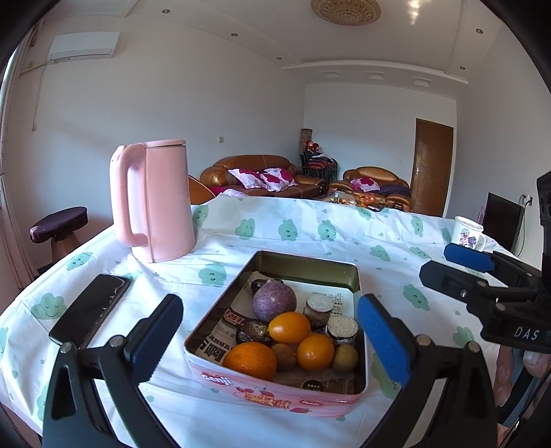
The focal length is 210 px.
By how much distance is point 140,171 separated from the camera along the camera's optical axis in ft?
0.926

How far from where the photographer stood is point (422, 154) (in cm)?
321.0

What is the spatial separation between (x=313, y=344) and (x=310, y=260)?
0.465ft

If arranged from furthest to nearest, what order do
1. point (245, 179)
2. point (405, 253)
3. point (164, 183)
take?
point (245, 179) > point (405, 253) > point (164, 183)

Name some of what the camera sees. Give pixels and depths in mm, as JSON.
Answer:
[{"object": "purple round fruit", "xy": [274, 301], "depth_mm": 209}, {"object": "pink tin", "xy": [276, 396], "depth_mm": 123}]

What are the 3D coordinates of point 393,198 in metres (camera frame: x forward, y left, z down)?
(3.031, -2.059, -0.623)

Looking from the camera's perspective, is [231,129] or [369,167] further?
[369,167]

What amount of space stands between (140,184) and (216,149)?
278.4cm

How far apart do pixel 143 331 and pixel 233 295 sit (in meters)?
0.181

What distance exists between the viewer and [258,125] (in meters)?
3.297

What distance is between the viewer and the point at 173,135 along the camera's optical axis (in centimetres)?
216.1

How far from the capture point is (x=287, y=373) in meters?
0.169

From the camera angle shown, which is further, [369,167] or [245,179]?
[369,167]

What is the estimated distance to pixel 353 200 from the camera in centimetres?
225.5

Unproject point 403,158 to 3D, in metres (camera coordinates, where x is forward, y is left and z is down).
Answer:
(3.448, -2.737, -1.586)

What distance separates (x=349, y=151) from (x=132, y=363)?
15.655ft

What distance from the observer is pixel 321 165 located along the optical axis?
399.2 cm

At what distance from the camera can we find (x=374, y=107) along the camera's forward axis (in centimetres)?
344.7
